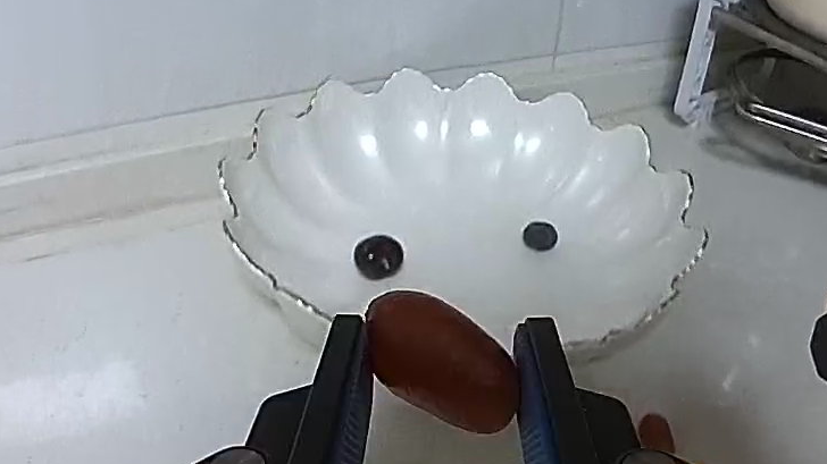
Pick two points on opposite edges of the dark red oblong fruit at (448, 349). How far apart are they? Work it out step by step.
Actual size ≈ 1.9 cm
Opposite edges: (415, 408), (467, 316)
Size in pixels = √((467 − 415)² + (408 − 316)²) = 106 px
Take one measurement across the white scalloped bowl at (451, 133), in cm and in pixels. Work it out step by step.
Actual size ≈ 28.3 cm
Opposite edges: (220, 193), (707, 232)
Size in pixels = √((707 − 220)² + (232 − 193)²) = 489 px
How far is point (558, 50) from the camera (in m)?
0.605
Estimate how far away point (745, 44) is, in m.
0.647
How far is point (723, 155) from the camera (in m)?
0.605
